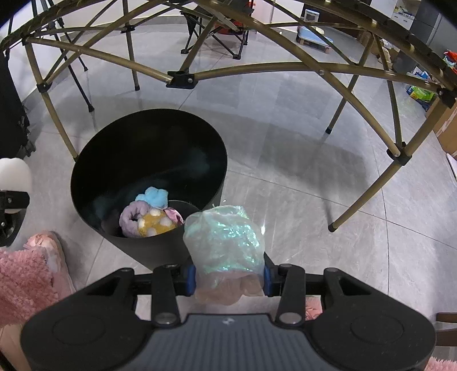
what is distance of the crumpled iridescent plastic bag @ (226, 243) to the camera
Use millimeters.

That's 116 millimeters.

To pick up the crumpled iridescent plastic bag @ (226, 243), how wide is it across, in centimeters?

About 4.2 centimeters, judging by the image.

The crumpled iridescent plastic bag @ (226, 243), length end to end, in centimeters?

close to 5.9 centimeters

